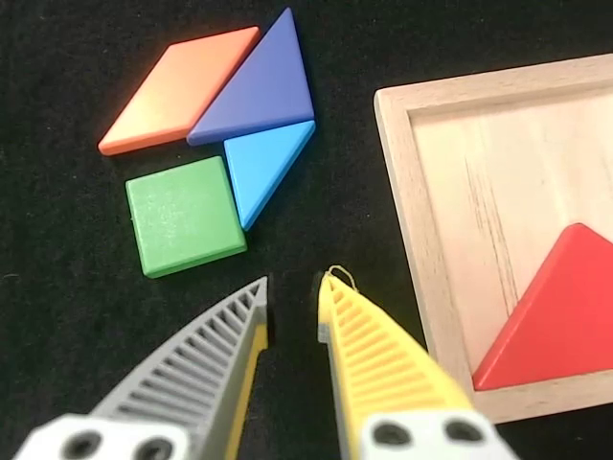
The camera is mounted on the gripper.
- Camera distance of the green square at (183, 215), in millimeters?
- around 145 mm
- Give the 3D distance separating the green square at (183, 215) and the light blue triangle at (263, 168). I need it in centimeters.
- around 3.1 cm
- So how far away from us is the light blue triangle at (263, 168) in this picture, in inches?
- around 5.9 in
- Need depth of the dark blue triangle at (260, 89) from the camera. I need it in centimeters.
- around 15.7 cm
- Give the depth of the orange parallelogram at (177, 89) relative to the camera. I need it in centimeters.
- around 15.8 cm
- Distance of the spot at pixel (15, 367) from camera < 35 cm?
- yes
